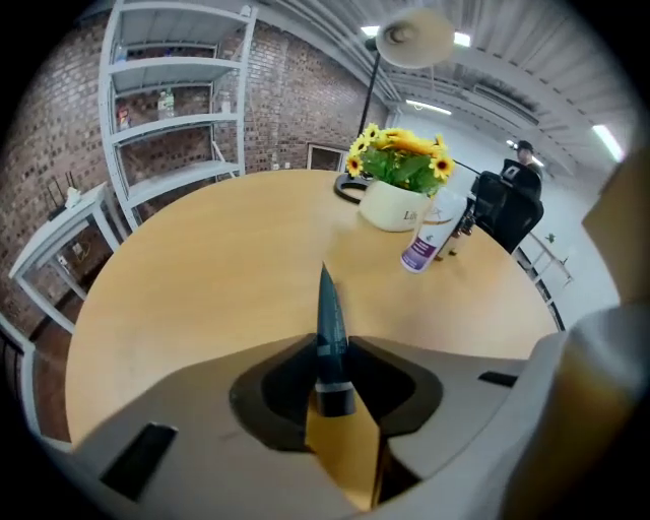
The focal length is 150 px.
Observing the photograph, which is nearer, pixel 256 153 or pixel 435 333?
pixel 435 333

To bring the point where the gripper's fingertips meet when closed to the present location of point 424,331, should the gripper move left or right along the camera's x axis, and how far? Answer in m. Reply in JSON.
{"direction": "right", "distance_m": 0.092}

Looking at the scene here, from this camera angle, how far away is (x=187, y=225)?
20.1cm

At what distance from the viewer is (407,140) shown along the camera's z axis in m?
0.204

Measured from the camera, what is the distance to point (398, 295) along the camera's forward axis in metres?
0.169

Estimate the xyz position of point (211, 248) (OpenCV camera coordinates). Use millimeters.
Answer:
(-156, -10, 175)

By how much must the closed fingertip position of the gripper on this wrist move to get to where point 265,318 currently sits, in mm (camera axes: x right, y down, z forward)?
(-64, 2, 16)

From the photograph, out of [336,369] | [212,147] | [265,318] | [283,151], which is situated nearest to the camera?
[336,369]

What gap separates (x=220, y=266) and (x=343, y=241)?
170 millimetres

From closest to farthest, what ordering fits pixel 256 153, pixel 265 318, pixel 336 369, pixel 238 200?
pixel 336 369 → pixel 265 318 → pixel 238 200 → pixel 256 153

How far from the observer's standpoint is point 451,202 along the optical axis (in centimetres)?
14.1

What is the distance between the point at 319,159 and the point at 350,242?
126.62 inches

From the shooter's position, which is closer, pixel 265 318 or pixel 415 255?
pixel 265 318

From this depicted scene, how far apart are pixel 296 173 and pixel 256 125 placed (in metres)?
1.849

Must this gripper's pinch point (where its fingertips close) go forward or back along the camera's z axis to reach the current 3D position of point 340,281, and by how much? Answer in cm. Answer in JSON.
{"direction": "forward", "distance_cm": 6.2}

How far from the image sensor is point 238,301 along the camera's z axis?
0.434 feet

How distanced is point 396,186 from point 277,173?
0.406m

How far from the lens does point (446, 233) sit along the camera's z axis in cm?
16.1

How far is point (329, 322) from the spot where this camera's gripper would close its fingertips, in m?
0.008

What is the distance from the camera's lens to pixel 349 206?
1.097 feet

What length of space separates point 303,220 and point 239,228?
10.5 centimetres

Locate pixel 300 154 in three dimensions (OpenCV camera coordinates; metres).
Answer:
(-0.494, -1.746, 2.338)

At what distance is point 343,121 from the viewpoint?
2.704 m

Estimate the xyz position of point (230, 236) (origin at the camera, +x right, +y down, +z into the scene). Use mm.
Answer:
(-143, -29, 199)

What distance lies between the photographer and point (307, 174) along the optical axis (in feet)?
1.646

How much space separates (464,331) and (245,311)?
245mm

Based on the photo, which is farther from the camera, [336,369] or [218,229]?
[218,229]
